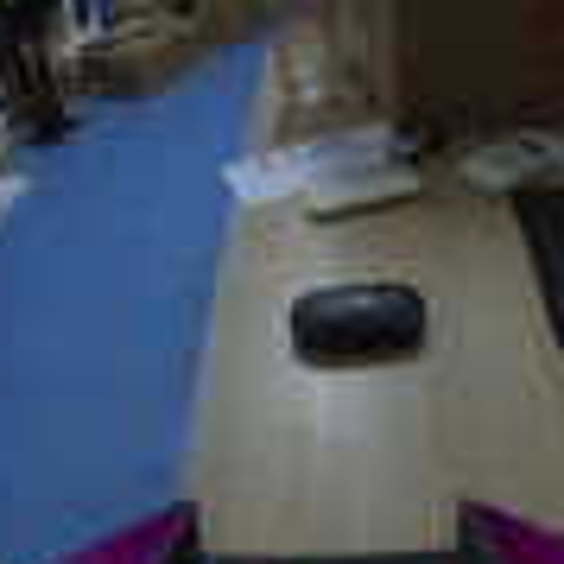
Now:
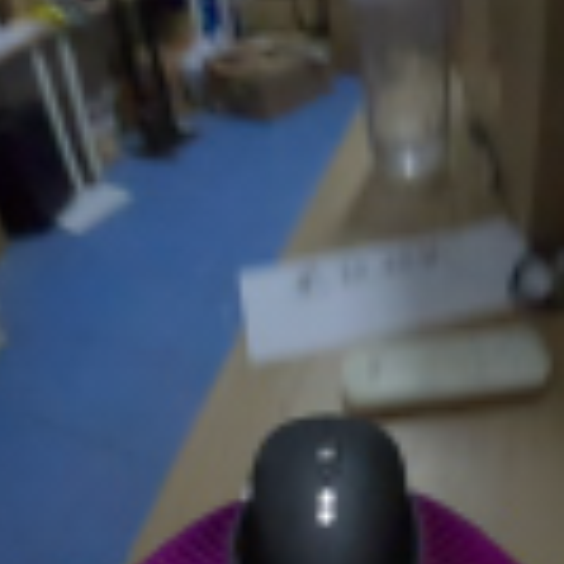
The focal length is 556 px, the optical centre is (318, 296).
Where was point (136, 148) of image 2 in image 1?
[29, 139]
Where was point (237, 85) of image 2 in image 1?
[116, 67]
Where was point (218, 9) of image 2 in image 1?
[88, 0]
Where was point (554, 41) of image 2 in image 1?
[400, 7]
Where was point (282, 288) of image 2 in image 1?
[250, 171]
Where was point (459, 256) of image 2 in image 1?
[354, 141]
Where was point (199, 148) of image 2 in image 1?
[89, 130]
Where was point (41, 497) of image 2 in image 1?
[19, 448]
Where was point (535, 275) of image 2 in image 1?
[403, 144]
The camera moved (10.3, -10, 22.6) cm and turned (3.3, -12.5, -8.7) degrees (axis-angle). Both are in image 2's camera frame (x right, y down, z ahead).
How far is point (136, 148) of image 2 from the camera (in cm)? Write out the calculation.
Match in image 1: (29, 139)
Lens distortion: too large to triangulate
Estimated depth ≈ 247.1 cm
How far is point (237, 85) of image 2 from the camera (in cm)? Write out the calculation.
Match in image 1: (116, 67)
Lens distortion: too large to triangulate
Estimated depth ≈ 251.1 cm
